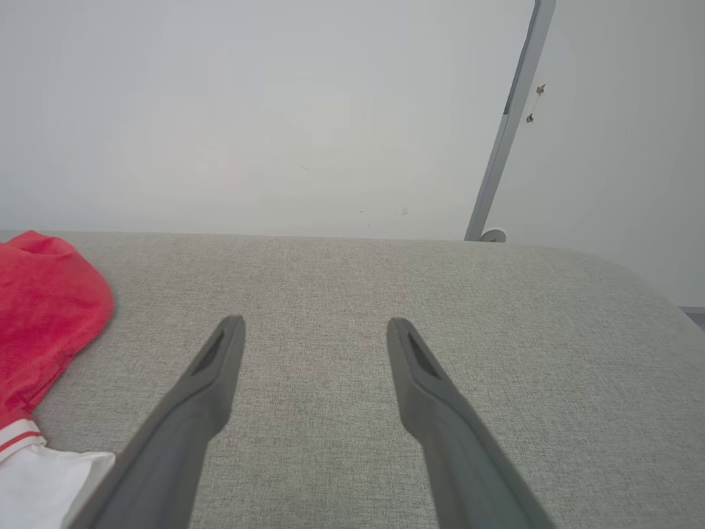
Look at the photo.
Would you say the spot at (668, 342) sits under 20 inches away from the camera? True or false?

True.

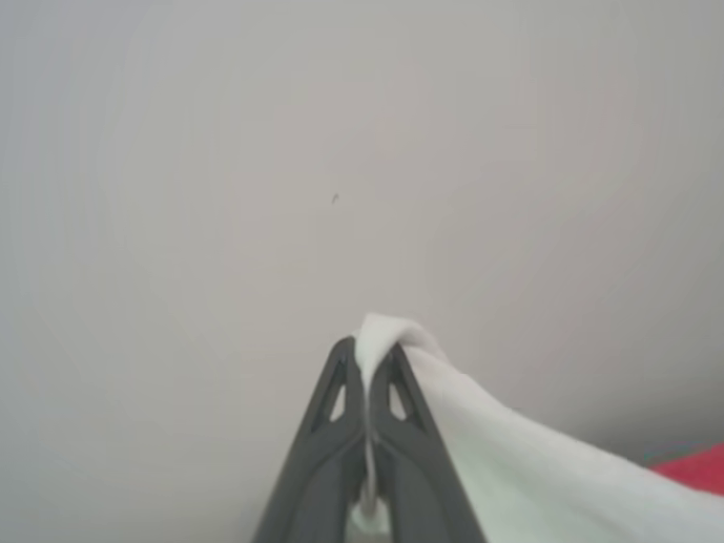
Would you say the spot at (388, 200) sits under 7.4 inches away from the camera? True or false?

False.

